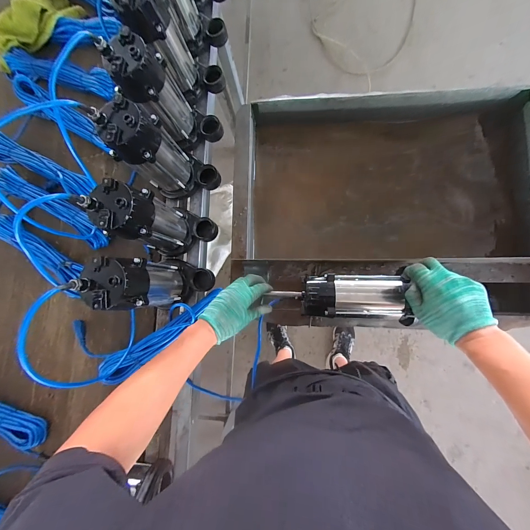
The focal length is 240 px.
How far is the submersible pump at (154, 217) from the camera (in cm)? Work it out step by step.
Endpoints: (83, 196), (210, 242)
Real size ≈ 28.1 cm
Size in pixels = sqrt((210 - 83)^2 + (242 - 196)^2) = 135 px
Depth = focal length * real size / size in pixels = 240 * 28.1 / 135 = 50.0 cm
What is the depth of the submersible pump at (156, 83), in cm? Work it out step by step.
Endpoints: (96, 38), (194, 146)
Real size ≈ 32.0 cm
Size in pixels = sqrt((194 - 96)^2 + (146 - 38)^2) = 146 px
Depth = focal length * real size / size in pixels = 240 * 32.0 / 146 = 52.6 cm
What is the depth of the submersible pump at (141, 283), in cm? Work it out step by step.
Endpoints: (69, 282), (212, 287)
Real size ≈ 29.4 cm
Size in pixels = sqrt((212 - 69)^2 + (287 - 282)^2) = 143 px
Depth = focal length * real size / size in pixels = 240 * 29.4 / 143 = 49.3 cm
